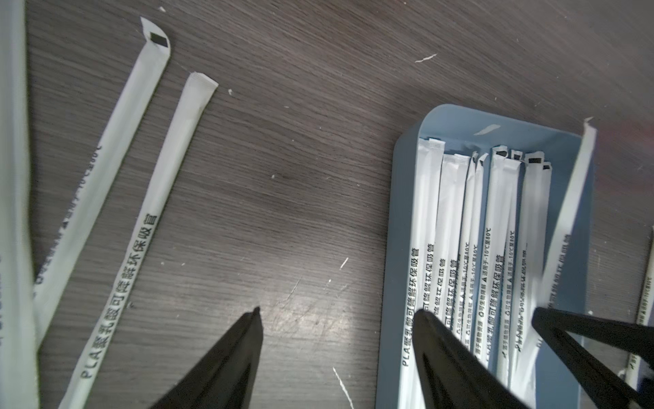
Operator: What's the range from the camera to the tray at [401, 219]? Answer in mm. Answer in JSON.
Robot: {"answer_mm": 162}
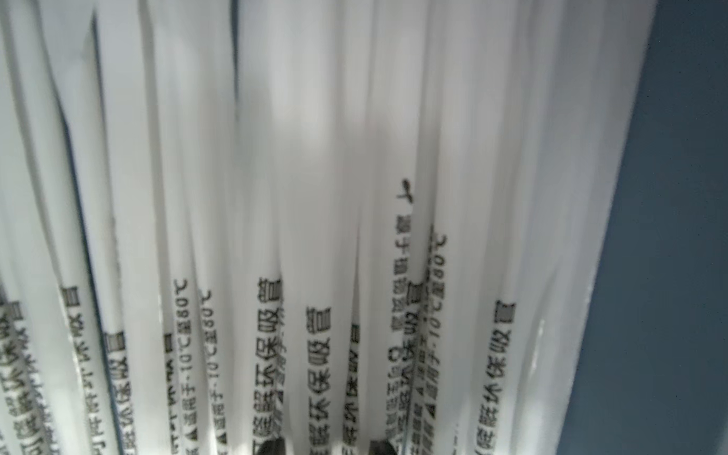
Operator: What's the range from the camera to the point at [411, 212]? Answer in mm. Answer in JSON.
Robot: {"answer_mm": 87}
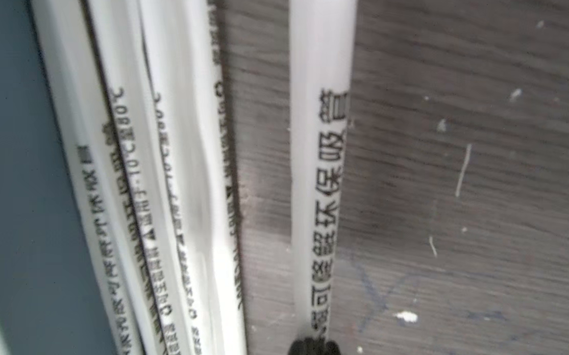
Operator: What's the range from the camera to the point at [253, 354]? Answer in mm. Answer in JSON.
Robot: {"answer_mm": 141}
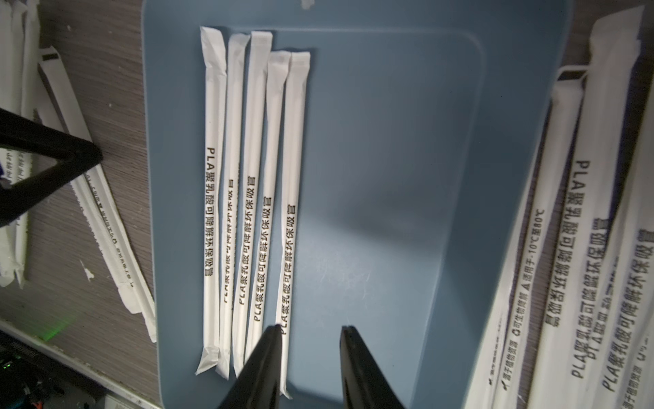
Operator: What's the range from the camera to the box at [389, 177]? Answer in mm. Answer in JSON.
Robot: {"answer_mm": 139}
